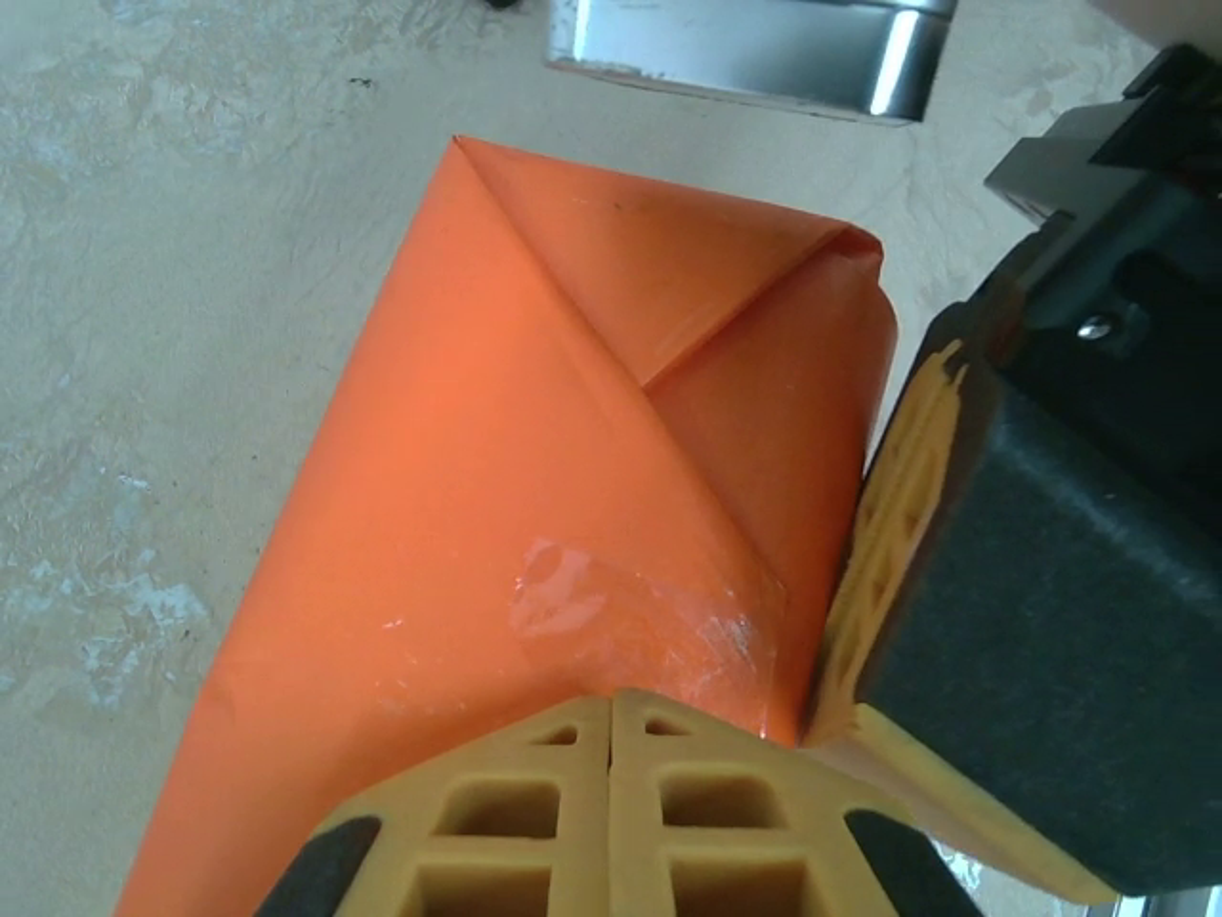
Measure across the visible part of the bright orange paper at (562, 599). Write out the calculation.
Real size ≈ 7.6 cm
Opposite edges: (291, 495), (805, 692)
Size in the image = √((805 - 291)² + (692 - 495)²) = 550 px
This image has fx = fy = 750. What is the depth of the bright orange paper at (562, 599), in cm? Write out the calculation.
Depth = focal length × real size / size in the image = 750 × 7.6 / 550 = 10.4 cm
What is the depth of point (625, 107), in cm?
31.5
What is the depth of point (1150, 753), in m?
0.071
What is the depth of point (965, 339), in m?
0.089
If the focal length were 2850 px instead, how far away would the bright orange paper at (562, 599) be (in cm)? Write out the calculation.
Depth = focal length × real size / size in the image = 2850 × 7.6 / 550 = 39.4 cm
